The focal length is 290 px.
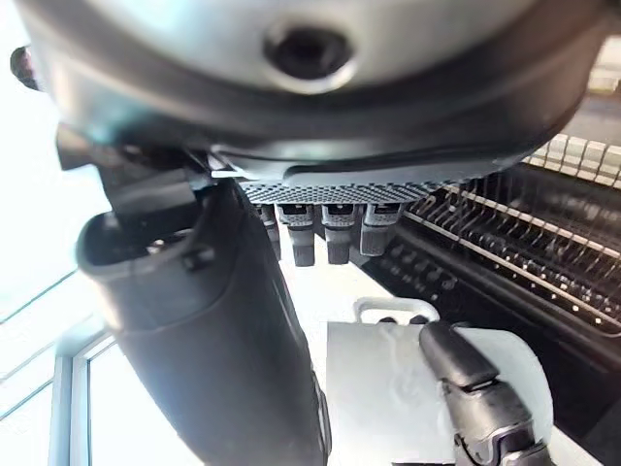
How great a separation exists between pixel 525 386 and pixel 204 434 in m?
0.19

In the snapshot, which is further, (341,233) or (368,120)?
(341,233)

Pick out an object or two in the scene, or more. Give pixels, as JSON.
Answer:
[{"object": "cup", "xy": [388, 394]}]

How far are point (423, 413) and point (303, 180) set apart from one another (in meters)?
0.15

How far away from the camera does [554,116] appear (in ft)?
0.17

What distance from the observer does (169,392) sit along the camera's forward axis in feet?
0.21

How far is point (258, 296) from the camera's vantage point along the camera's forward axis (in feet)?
0.22

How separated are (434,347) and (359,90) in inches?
6.21

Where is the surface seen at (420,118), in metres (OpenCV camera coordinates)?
(0.019, -0.022, 0.050)

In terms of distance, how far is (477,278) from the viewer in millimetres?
403

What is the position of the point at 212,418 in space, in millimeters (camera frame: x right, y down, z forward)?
(-23, 42, 70)

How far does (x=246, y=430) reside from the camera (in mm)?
75

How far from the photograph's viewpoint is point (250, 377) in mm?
69

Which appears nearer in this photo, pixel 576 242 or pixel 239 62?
pixel 239 62

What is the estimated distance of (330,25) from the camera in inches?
1.56

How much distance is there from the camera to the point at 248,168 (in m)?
0.06

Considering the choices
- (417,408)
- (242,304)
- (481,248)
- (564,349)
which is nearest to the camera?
(242,304)

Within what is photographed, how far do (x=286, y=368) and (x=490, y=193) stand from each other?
525 millimetres
